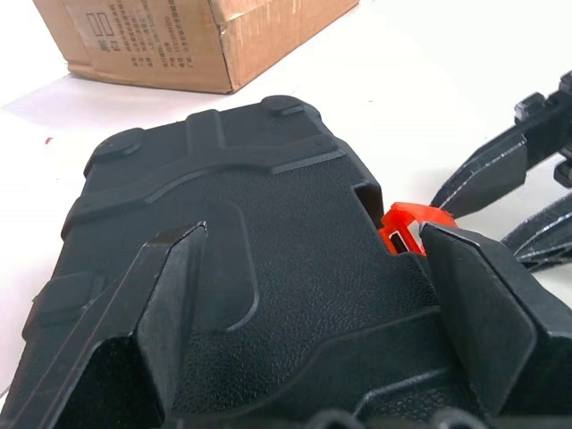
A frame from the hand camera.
depth at pixel [317, 144] = 15.3 centimetres
distance from camera to pixel [205, 291] = 10.5 centimetres
depth of pixel [216, 367] = 8.7 centimetres
estimated depth of pixel [203, 170] = 15.0 centimetres
distance pixel [29, 355] to pixel [205, 291] = 5.1 centimetres
